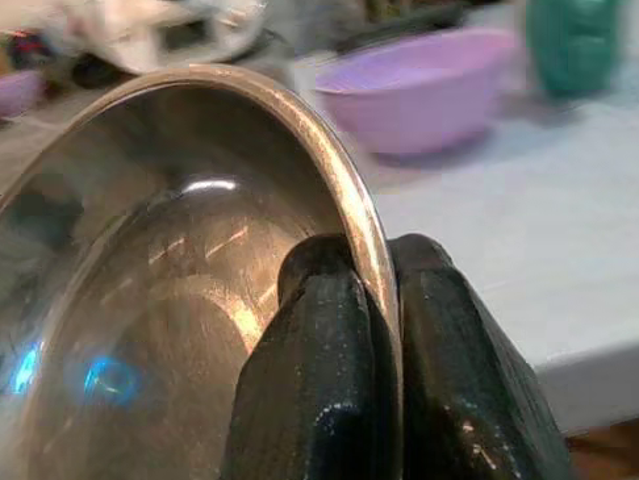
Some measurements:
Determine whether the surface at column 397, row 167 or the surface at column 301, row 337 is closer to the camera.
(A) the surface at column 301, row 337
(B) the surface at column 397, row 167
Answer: A
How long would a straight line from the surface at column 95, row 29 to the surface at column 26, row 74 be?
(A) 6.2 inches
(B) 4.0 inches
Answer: A
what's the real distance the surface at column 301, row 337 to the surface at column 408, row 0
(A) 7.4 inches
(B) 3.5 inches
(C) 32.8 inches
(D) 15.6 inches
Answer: C
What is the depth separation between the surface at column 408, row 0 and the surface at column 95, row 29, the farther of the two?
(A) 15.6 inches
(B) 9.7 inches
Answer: B
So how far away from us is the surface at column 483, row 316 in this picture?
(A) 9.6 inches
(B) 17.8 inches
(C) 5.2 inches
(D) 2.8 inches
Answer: D
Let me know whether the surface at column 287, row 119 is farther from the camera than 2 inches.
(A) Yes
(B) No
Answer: A
